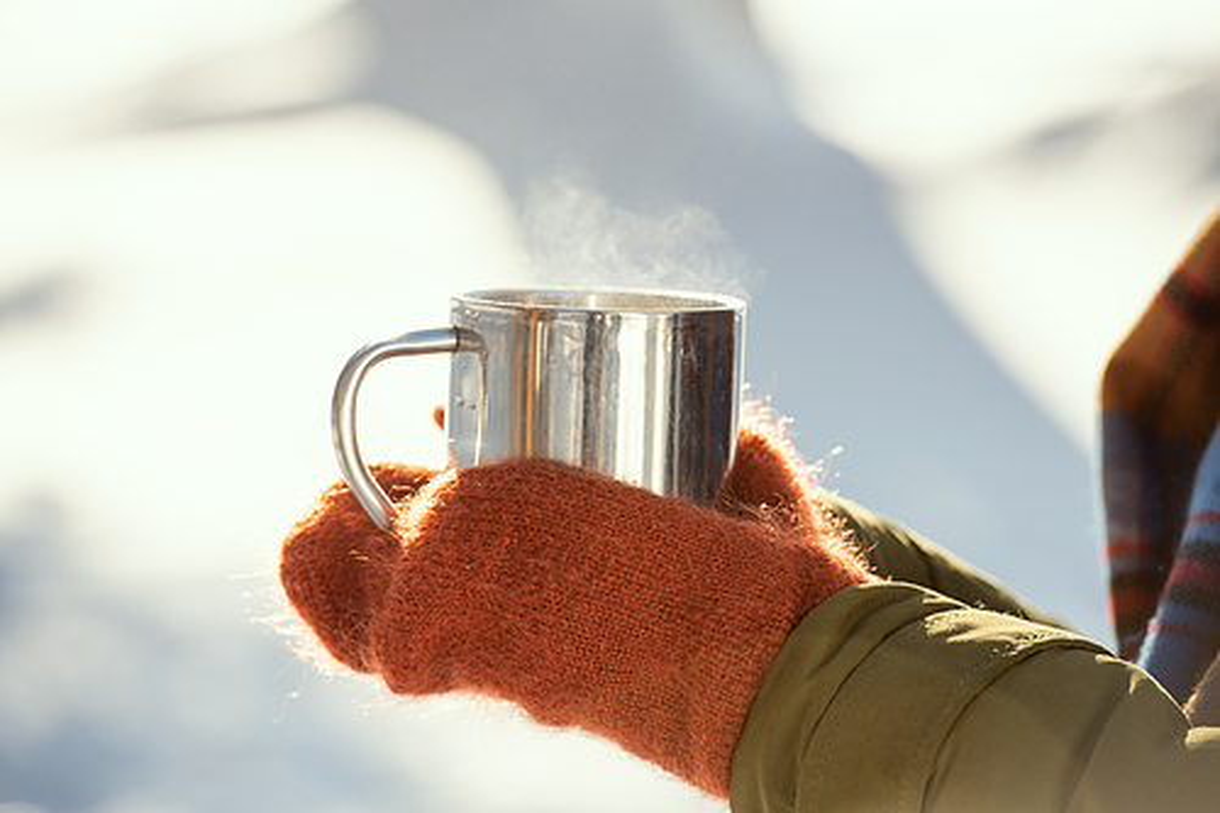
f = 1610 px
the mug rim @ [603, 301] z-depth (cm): 50
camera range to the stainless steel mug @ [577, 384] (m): 0.43
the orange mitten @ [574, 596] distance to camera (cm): 43
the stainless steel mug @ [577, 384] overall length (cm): 11
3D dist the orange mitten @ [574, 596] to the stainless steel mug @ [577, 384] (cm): 6
